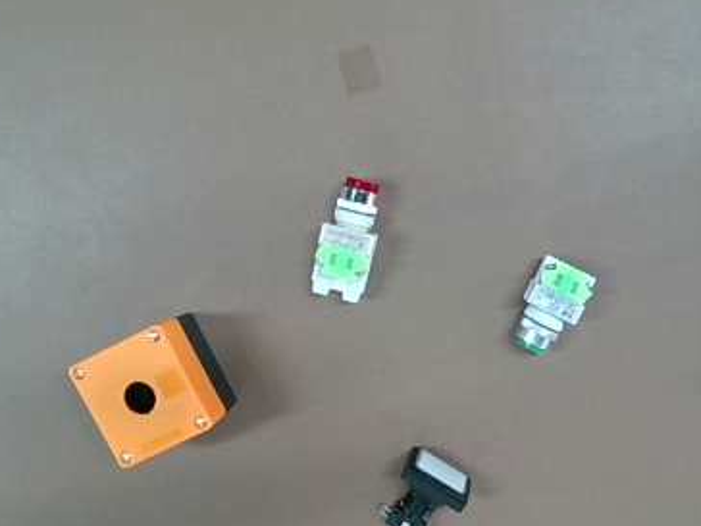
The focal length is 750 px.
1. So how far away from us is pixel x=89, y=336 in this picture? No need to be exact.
Maybe 56 centimeters.
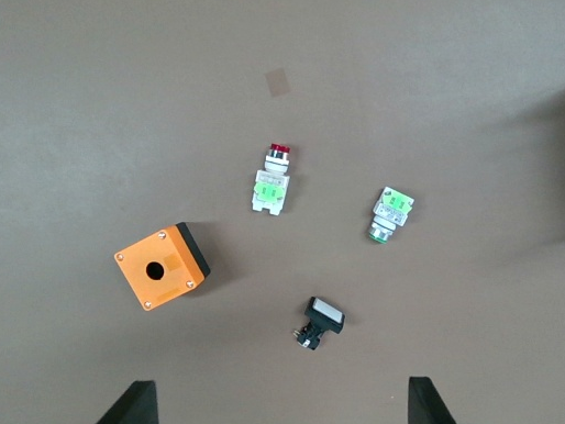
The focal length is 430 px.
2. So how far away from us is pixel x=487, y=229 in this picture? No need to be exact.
Maybe 51 centimeters.
